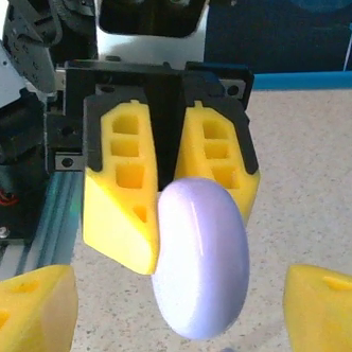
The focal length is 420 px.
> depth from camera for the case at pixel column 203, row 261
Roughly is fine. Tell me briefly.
Looks like 0.11m.
